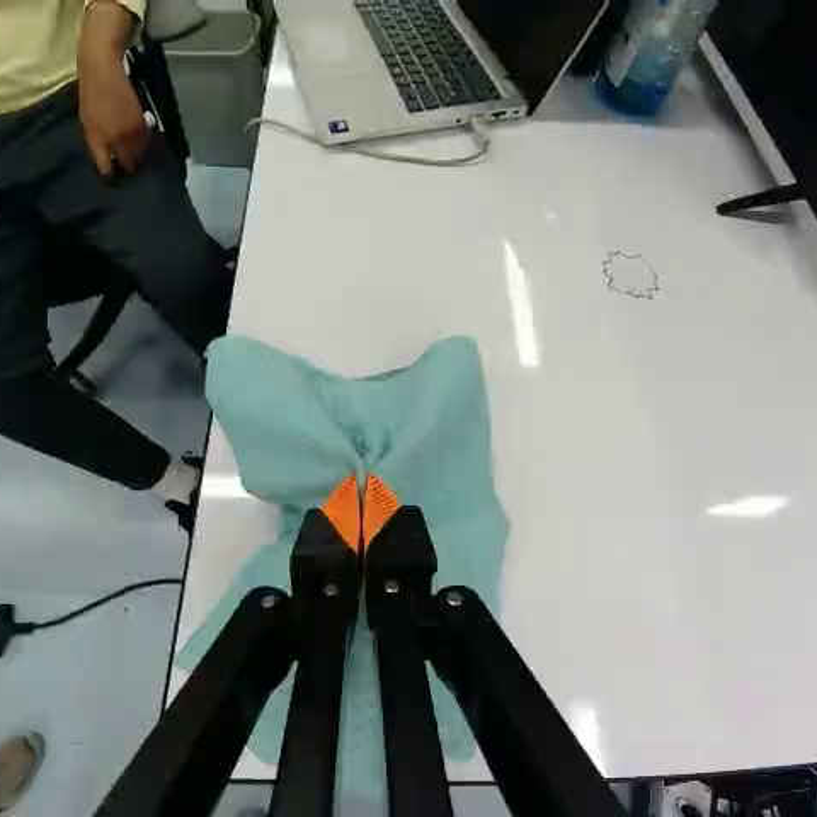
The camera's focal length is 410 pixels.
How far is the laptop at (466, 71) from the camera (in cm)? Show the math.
Real size ≈ 27.5 cm
Endpoints: (295, 71), (562, 71)
Size in pixels = 562 − 295 = 267 px
Depth = focal length × real size ÷ size in pixels = 410 × 27.5 ÷ 267 = 42.2 cm
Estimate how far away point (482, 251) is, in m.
0.354
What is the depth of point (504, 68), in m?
0.440
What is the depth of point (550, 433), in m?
0.289
